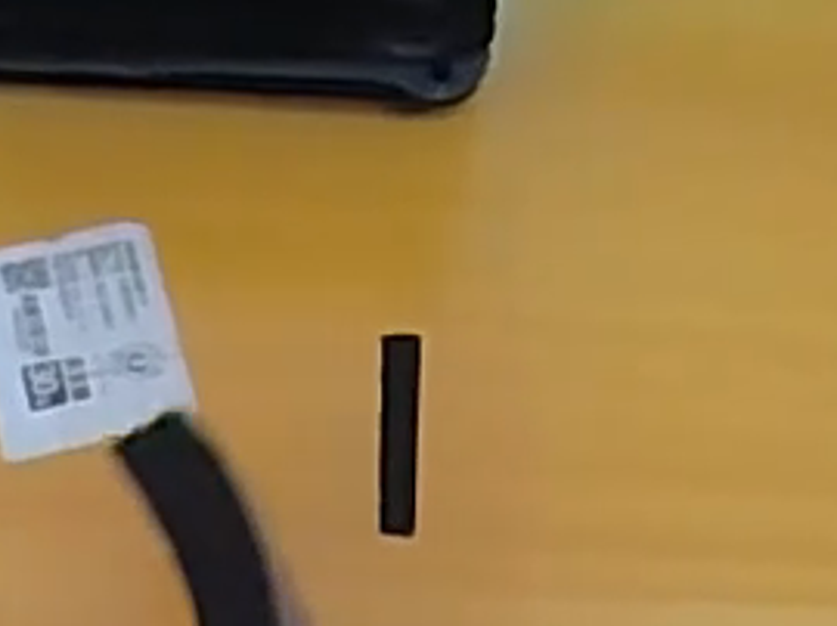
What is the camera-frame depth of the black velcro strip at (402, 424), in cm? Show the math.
Opposite edges: (401, 334), (396, 537)
Real size across the line of sight: about 5.0 cm
Size in the image = sqrt((401 - 396)^2 + (537 - 334)^2) = 203 px
Focal length: about 1760 px
Depth = focal length * real size / size in the image = 1760 * 5.0 / 203 = 43.3 cm
